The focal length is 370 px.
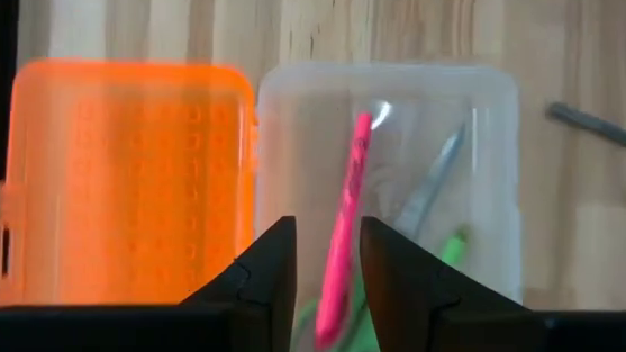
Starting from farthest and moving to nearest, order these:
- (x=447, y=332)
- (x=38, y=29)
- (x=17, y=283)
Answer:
1. (x=38, y=29)
2. (x=17, y=283)
3. (x=447, y=332)

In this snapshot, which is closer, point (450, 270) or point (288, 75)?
point (450, 270)

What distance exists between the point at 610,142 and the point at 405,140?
116 millimetres

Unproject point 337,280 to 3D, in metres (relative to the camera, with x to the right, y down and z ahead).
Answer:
(0.014, 0.058, 0.203)

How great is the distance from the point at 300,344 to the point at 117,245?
128mm

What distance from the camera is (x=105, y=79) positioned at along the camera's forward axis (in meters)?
0.217

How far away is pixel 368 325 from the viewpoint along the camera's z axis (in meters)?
0.207

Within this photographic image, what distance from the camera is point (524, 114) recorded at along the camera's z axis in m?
0.216

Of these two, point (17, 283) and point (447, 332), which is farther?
point (17, 283)

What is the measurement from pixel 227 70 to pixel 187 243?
0.366ft

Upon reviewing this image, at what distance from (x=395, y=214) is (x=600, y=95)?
5.34 inches

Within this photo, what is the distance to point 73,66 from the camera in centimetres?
20.7

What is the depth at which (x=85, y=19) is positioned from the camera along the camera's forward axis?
238 mm

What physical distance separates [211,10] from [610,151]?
0.833 ft

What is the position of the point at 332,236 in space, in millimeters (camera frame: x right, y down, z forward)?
(11, 37, 221)

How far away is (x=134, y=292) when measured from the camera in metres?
0.222

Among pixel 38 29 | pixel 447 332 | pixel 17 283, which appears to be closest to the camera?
pixel 447 332

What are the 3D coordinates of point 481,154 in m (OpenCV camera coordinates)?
(0.099, -0.013, 0.218)

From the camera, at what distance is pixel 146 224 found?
8.78 inches

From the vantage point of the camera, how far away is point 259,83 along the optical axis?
0.226 metres

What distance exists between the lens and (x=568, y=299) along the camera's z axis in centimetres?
21.3

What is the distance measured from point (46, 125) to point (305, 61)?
0.162 metres
